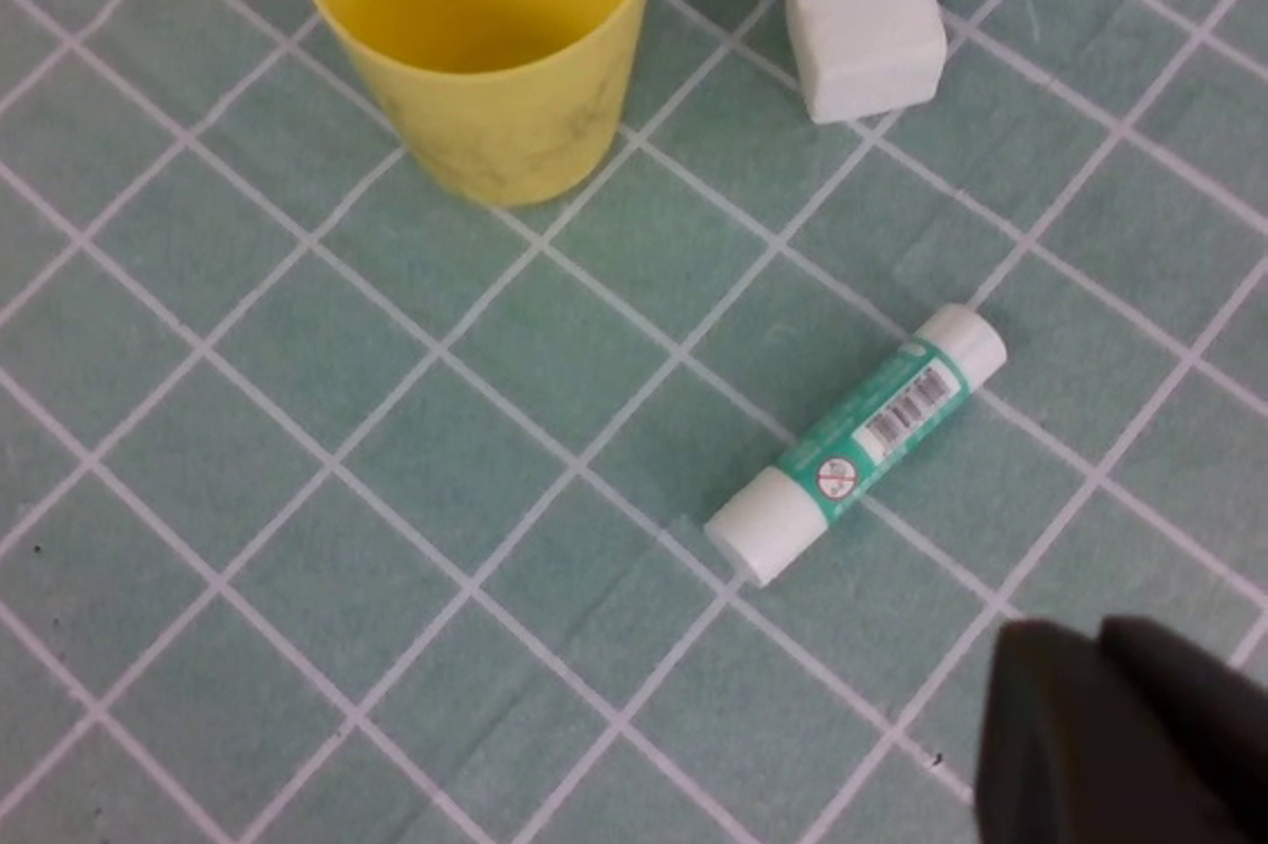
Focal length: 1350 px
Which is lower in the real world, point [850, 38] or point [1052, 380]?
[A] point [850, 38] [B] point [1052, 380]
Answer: B
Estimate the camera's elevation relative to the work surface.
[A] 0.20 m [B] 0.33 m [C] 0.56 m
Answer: B
